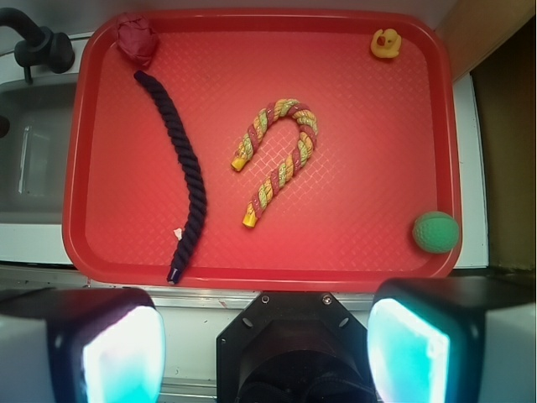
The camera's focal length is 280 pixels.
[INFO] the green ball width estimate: 0.043 metres.
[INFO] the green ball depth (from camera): 0.264 metres.
